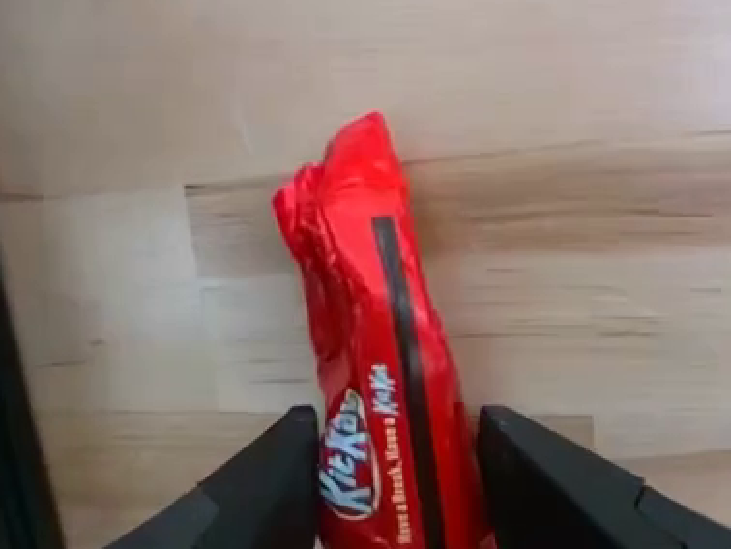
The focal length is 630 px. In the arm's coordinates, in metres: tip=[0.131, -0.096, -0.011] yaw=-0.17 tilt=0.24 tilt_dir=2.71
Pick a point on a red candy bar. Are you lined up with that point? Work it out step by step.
Red candy bar: pixel (383, 383)
Going straight down, the gripper lands at: (403, 431)
Offset right in the picture ≈ -0.001 m
Offset up in the picture ≈ 0.017 m
Picture right, in the arm's axes = (cos(yaw), sin(yaw)) = (cos(-0.17), sin(-0.17)) = (0.986, -0.169)
Picture up, in the arm's axes = (-sin(yaw), cos(yaw)) = (0.169, 0.986)
Move = offset right · picture right + offset up · picture up = -0.001 · (0.986, -0.169) + 0.017 · (0.169, 0.986) = (0.002, 0.017) m
Goal = tip + move = (0.131, -0.096) + (0.002, 0.017) = (0.133, -0.079) m
Length of the move = √(0.002² + 0.017²) = 0.017 m
Lined up (within 0.02 m)? 0.017 < 0.02, so yes
